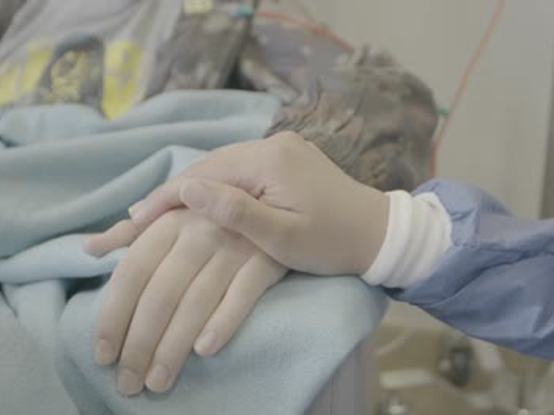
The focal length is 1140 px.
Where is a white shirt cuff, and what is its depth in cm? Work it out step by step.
Pixel: (411, 241)
Edges: (387, 286), (433, 194)
Apparent size = √((433 - 387)² + (286 - 194)²) = 103 px
Physical size ≈ 7.0 cm
Distance = focal length × physical size / apparent size = 1140 × 7.0 / 103 = 77.5 cm
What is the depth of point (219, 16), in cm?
105.1
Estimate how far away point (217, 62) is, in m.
1.024
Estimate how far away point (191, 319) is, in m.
0.698
